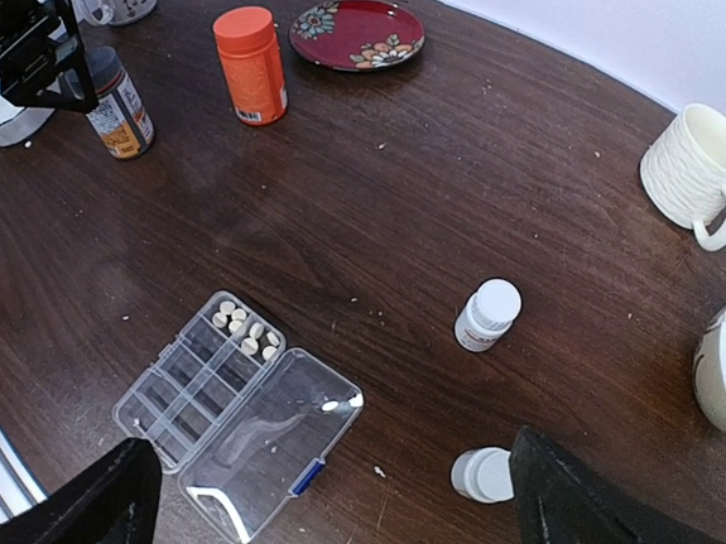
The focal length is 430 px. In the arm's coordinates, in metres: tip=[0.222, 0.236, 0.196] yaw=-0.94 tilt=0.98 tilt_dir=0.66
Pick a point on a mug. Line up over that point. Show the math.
Mug: pixel (682, 171)
Going straight down, the gripper lands at: (351, 474)
Offset right in the image ≈ 0.312 m
Offset up in the image ≈ 0.199 m
Image right, in the arm's axes = (cos(yaw), sin(yaw)) = (cos(-0.94), sin(-0.94)) = (0.590, -0.808)
Image up, in the arm's axes = (-sin(yaw), cos(yaw)) = (0.808, 0.590)
Move = offset right × image right + offset up × image up = 0.312 × (0.590, -0.808) + 0.199 × (0.808, 0.590) = (0.345, -0.135) m
New position = tip + move = (0.222, 0.236) + (0.345, -0.135) = (0.567, 0.101) m
Distance to move = √(0.345² + (-0.135)²) = 0.370 m
Lined up before moving (within 0.02 m)? 0.370 ≥ 0.02, so no
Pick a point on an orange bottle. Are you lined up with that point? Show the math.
Orange bottle: pixel (244, 29)
Going straight down, the gripper lands at: (351, 474)
Offset right in the image ≈ -0.071 m
Offset up in the image ≈ 0.315 m
Image right, in the arm's axes = (cos(yaw), sin(yaw)) = (cos(-0.94), sin(-0.94)) = (0.590, -0.808)
Image up, in the arm's axes = (-sin(yaw), cos(yaw)) = (0.808, 0.590)
Move = offset right × image right + offset up × image up = -0.071 × (0.590, -0.808) + 0.315 × (0.808, 0.590) = (0.213, 0.243) m
New position = tip + move = (0.222, 0.236) + (0.213, 0.243) = (0.435, 0.479) m
Distance to move = √(0.213² + 0.243²) = 0.323 m
Lined up (within 0.02 m)? 0.323 ≥ 0.02, so no
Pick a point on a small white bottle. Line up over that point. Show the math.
Small white bottle: pixel (491, 309)
Going straight down, the gripper lands at: (351, 474)
Offset right in the image ≈ 0.089 m
Offset up in the image ≈ 0.088 m
Image right, in the arm's axes = (cos(yaw), sin(yaw)) = (cos(-0.94), sin(-0.94)) = (0.590, -0.808)
Image up, in the arm's axes = (-sin(yaw), cos(yaw)) = (0.808, 0.590)
Move = offset right × image right + offset up × image up = 0.089 × (0.590, -0.808) + 0.088 × (0.808, 0.590) = (0.124, -0.020) m
New position = tip + move = (0.222, 0.236) + (0.124, -0.020) = (0.346, 0.216) m
Distance to move = √(0.124² + (-0.020)²) = 0.126 m
Lined up before moving (within 0.02 m)? 0.126 ≥ 0.02, so no
